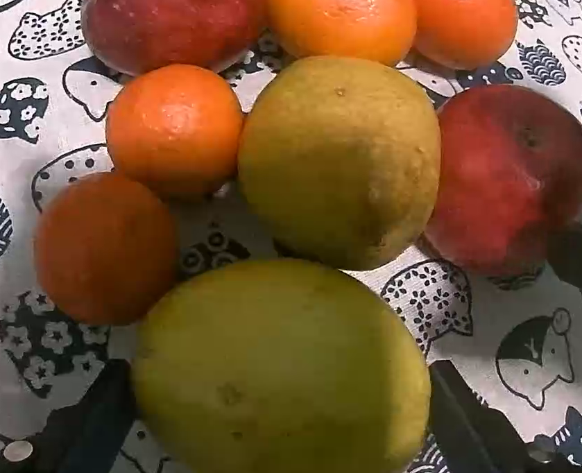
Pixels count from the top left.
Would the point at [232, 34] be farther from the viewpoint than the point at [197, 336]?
Yes.
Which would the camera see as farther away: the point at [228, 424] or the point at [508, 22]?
point at [508, 22]
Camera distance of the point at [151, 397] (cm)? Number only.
9.0
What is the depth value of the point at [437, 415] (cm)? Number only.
9.5
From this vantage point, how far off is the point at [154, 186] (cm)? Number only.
12.4
